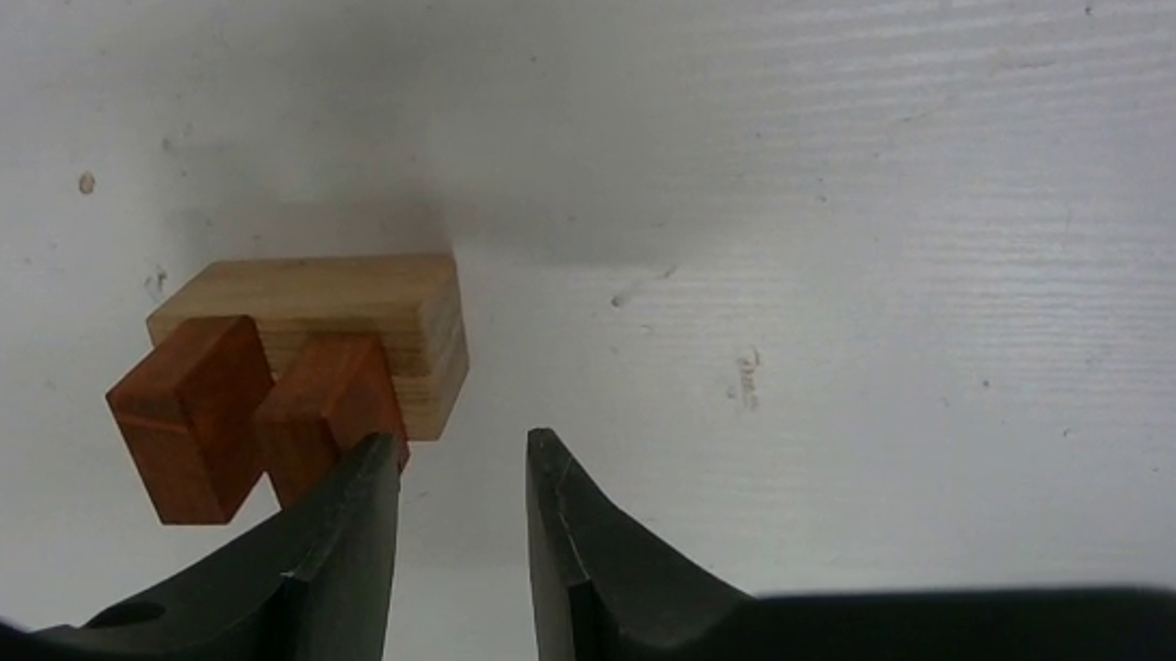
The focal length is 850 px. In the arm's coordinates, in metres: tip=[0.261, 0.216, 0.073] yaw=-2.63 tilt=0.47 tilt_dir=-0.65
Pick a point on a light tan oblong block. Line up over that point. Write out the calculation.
Light tan oblong block: pixel (362, 317)
Going straight down, the gripper lands at: (510, 330)
Offset right in the picture ~ -0.023 m
Offset up in the picture ~ 0.014 m
Picture right, in the arm's axes = (cos(yaw), sin(yaw)) = (cos(-2.63), sin(-2.63)) = (-0.872, -0.490)
Picture up, in the arm's axes = (-sin(yaw), cos(yaw)) = (0.490, -0.872)
Move = offset right * picture right + offset up * picture up = -0.023 * (-0.872, -0.490) + 0.014 * (0.490, -0.872) = (0.027, -0.001) m
Goal = tip + move = (0.261, 0.216) + (0.027, -0.001) = (0.288, 0.215) m
Distance to move = sqrt(0.027**2 + (-0.001)**2) = 0.027 m
Lined up before the move (within 0.02 m)? 0.027 >= 0.02, so no
